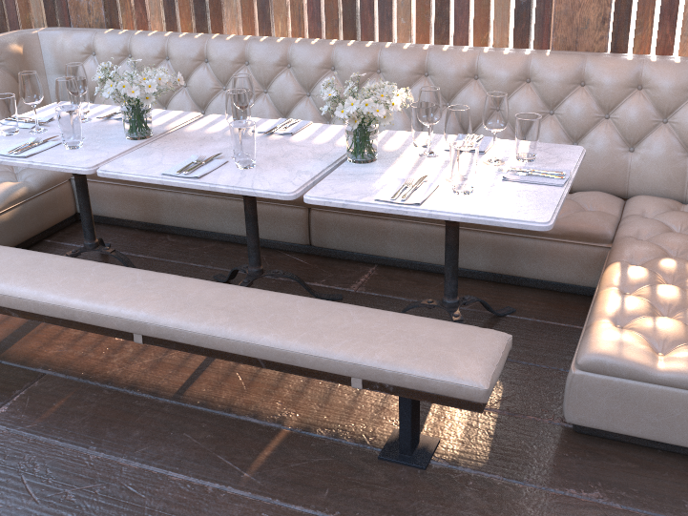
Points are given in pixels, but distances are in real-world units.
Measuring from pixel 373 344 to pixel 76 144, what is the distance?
5.10 feet

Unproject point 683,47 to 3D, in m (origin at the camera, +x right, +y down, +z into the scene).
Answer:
(1.48, -0.92, 3.64)

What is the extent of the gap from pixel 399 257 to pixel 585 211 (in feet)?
2.66

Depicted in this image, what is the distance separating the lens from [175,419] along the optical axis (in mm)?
2768

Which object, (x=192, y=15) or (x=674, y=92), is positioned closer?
(x=674, y=92)

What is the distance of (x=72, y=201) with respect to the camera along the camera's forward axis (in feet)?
14.1

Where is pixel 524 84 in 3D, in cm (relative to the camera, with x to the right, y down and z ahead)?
(81, -78, 377)

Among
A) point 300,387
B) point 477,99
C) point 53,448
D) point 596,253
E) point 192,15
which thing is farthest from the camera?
point 192,15

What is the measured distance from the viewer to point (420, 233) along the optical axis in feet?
11.8

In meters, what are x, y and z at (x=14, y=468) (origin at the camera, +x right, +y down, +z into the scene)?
(-0.99, 0.63, 2.56)

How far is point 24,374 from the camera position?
305 centimetres

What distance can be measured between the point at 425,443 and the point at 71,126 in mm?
1772

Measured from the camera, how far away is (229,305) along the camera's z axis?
8.59ft

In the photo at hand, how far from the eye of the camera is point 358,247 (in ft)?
12.3

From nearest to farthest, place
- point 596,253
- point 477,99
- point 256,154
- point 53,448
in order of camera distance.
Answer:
point 53,448
point 256,154
point 596,253
point 477,99

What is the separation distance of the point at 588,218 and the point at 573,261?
182mm

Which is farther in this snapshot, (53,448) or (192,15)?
(192,15)

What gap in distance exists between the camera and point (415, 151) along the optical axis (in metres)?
3.09

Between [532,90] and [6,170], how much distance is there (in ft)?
8.54

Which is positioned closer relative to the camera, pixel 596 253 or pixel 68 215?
pixel 596 253

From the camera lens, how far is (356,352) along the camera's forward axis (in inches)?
92.6

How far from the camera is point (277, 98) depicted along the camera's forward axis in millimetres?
4213

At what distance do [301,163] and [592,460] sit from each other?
1.38 meters
